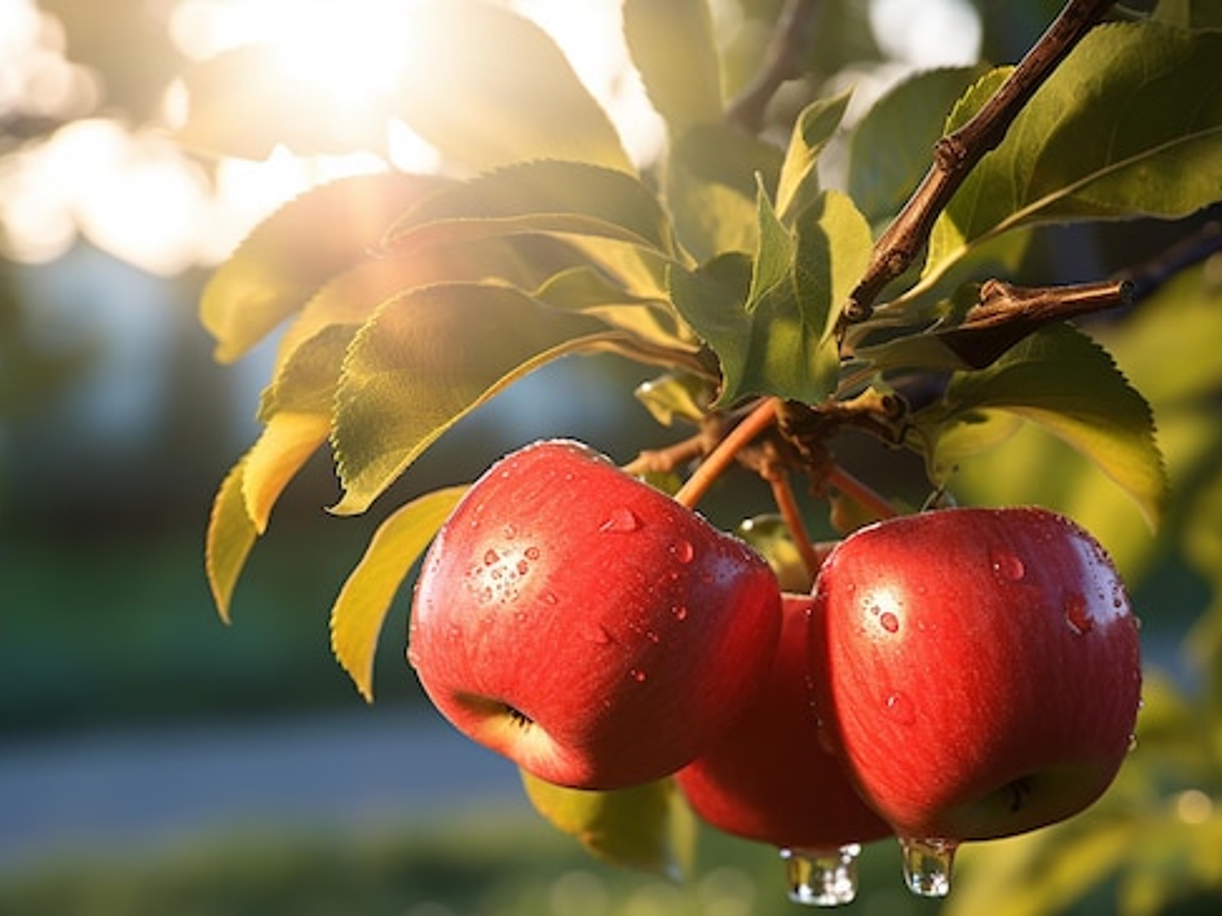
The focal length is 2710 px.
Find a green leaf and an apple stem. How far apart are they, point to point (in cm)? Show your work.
Green leaf: at (1137, 134), depth: about 55.3 cm
Apple stem: at (728, 452), depth: about 57.8 cm
Offset in the image plane: about 10.6 cm
Depth offset = 57.8 - 55.3 = 2.5 cm
Straight-line distance = sqrt(offset in the image plane^2 + depth offset^2) = sqrt(10.6^2 + 2.5^2) = 10.9 cm
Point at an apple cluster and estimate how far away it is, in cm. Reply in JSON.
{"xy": [781, 676], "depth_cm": 58.1}
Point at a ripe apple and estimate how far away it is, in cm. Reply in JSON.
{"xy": [588, 621], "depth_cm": 53.4}
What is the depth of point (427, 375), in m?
0.539
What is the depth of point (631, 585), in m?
0.535
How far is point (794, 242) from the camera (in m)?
0.528
